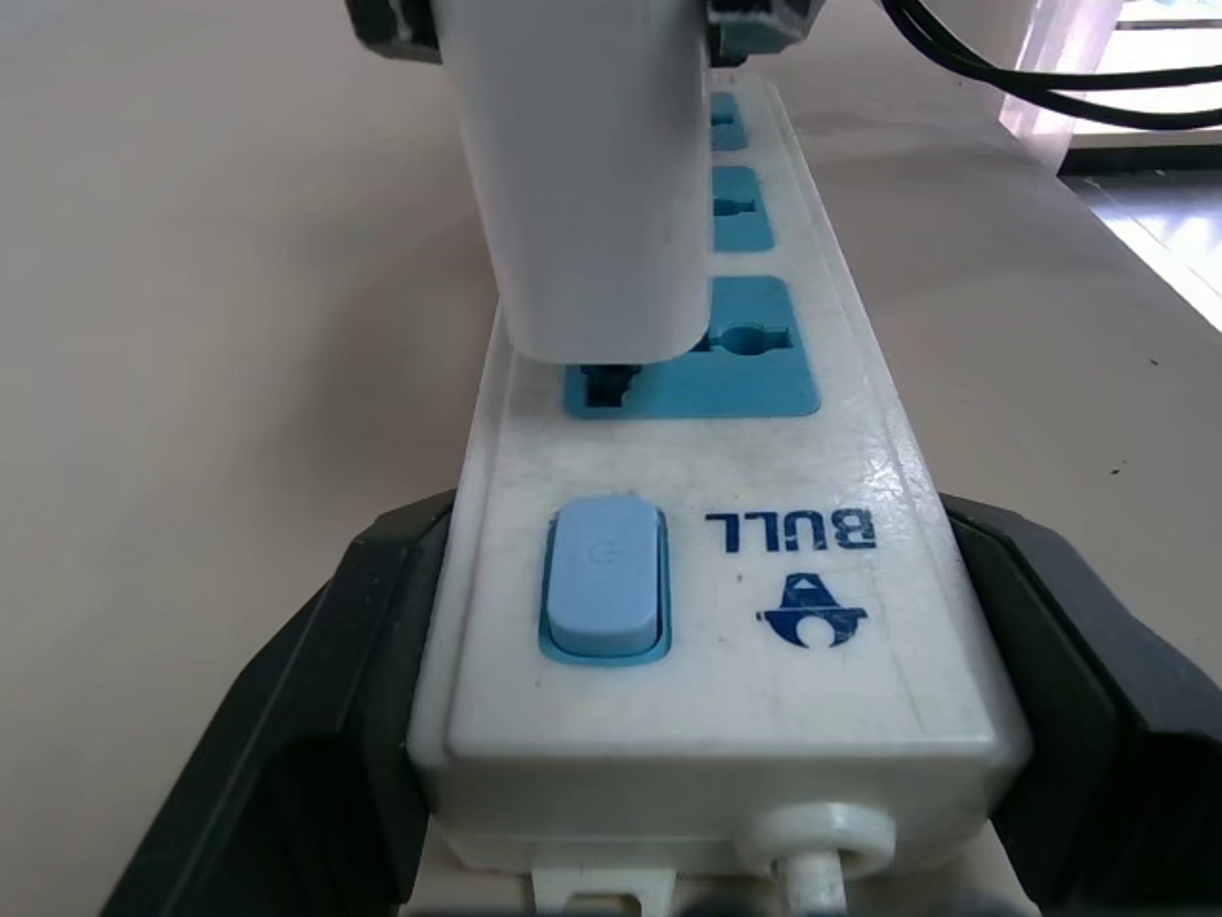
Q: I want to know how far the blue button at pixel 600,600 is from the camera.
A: It's roughly 7.3 centimeters from the lens.
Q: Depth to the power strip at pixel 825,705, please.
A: Maybe 6.9 centimeters.
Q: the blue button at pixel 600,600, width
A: 1.1 centimeters, roughly.
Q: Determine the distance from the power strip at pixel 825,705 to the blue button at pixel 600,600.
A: It's about 2.3 centimeters.
